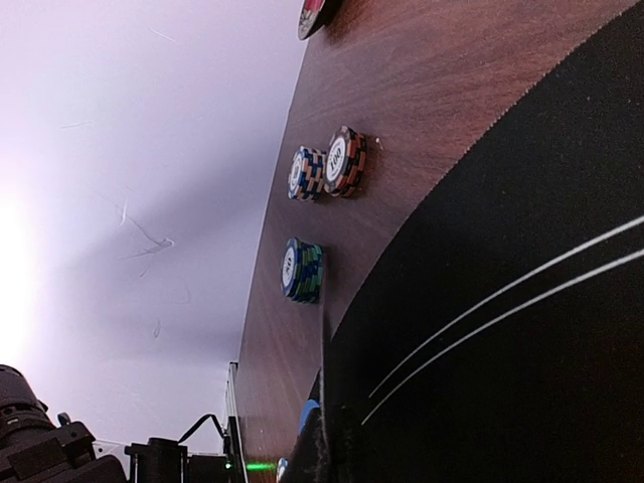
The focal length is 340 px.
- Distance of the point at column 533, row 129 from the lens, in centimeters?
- I'd estimate 7.6 cm.
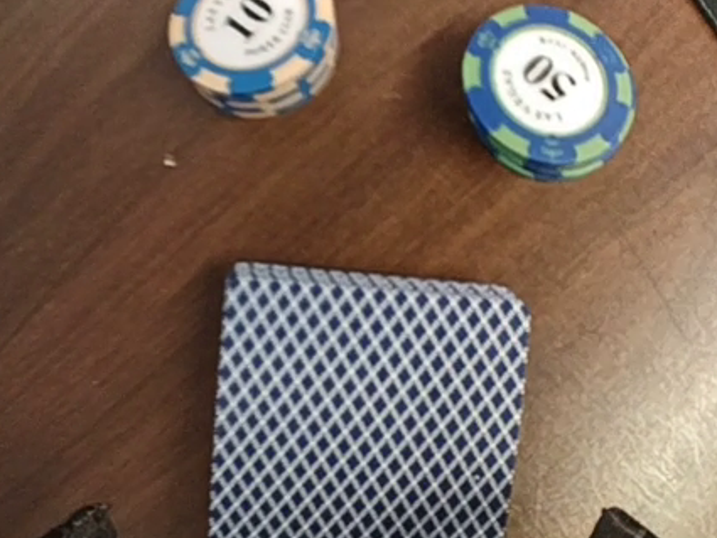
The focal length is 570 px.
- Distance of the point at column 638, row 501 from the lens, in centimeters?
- I'd estimate 12.3 cm.
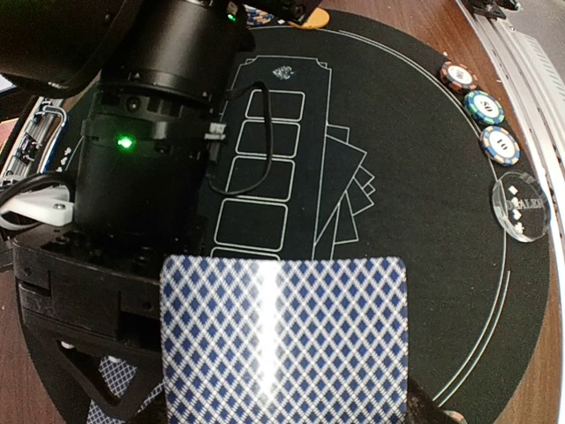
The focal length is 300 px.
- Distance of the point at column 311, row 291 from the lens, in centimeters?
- I'd estimate 6.7 cm.
